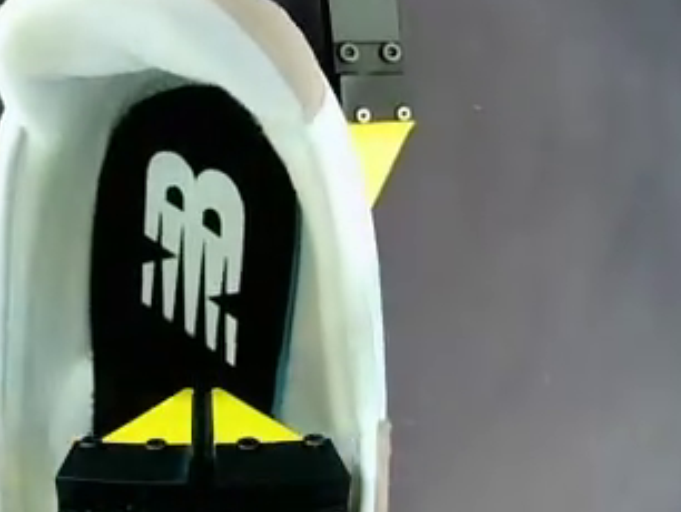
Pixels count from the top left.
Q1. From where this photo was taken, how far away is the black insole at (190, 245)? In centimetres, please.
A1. 12.7

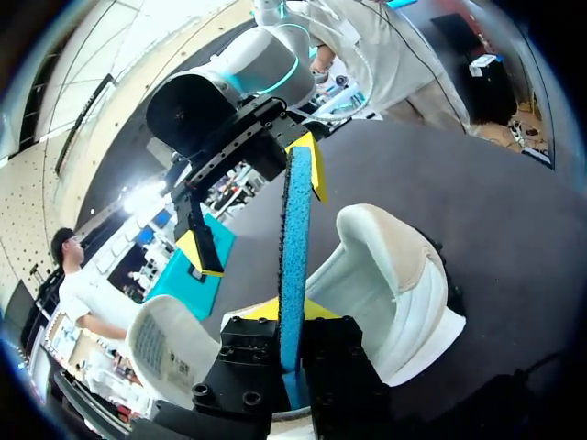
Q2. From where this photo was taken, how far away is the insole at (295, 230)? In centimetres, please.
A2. 5.9

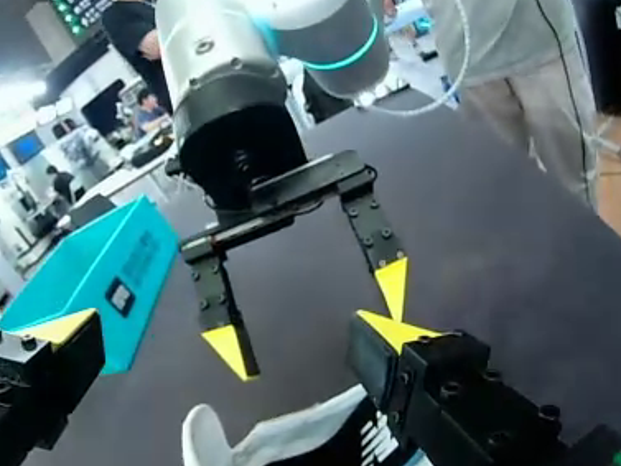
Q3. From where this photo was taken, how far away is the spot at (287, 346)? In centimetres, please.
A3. 38.8

